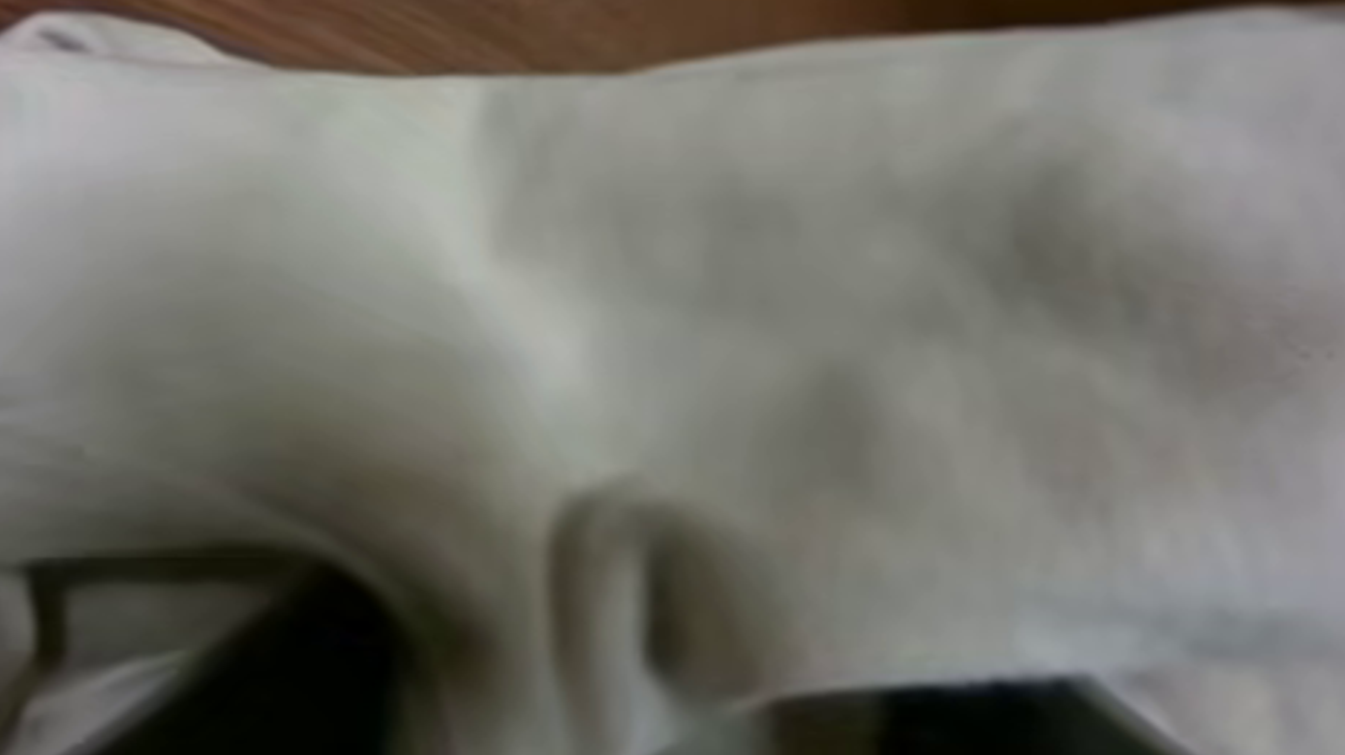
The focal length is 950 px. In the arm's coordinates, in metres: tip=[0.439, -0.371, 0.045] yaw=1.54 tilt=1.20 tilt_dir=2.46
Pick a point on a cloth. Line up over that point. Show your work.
Cloth: pixel (974, 358)
Where the gripper would land: (634, 579)
Offset right in the image ≈ 0.033 m
Offset up in the image ≈ 0.027 m
Image right, in the arm's axes = (cos(yaw), sin(yaw)) = (cos(1.54), sin(1.54)) = (0.031, 1.000)
Image up, in the arm's axes = (-sin(yaw), cos(yaw)) = (-1.000, 0.031)
Move = offset right · image right + offset up · image up = 0.033 · (0.031, 1.000) + 0.027 · (-1.000, 0.031) = (-0.026, 0.034) m
New position = tip + move = (0.439, -0.371) + (-0.026, 0.034) = (0.413, -0.337) m
Distance to move = √((-0.026)² + 0.034²) = 0.043 m
Lined up before moving (within 0.02 m)? 0.043 ≥ 0.02, so no
